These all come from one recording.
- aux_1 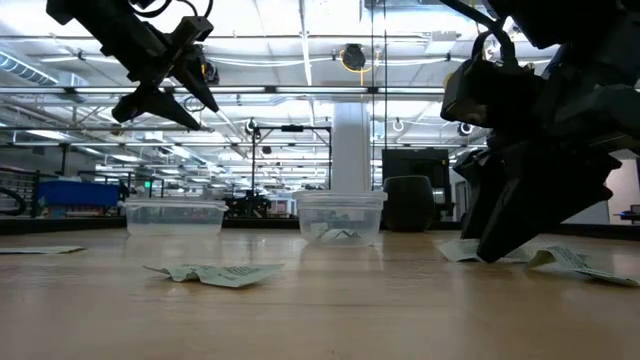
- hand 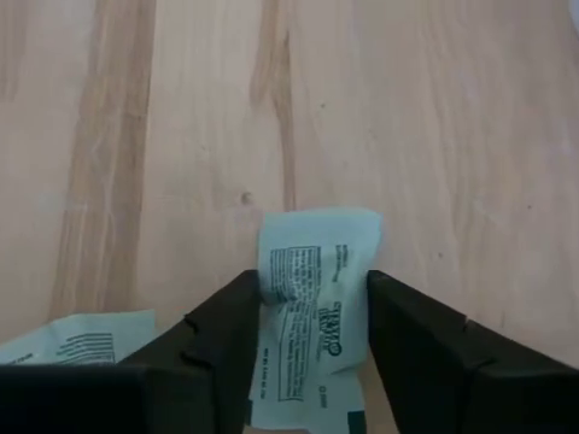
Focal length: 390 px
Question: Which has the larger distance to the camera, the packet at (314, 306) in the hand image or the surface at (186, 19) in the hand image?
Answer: surface at (186, 19) in the hand image

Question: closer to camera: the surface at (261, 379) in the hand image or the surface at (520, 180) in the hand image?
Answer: surface at (261, 379) in the hand image

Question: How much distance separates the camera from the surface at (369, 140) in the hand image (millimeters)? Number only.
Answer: 120

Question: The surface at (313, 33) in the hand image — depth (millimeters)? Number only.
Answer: 130

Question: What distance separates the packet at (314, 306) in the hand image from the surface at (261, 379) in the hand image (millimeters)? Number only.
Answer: 22

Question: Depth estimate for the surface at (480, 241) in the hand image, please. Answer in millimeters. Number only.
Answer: 112

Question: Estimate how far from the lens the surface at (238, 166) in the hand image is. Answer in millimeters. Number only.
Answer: 118

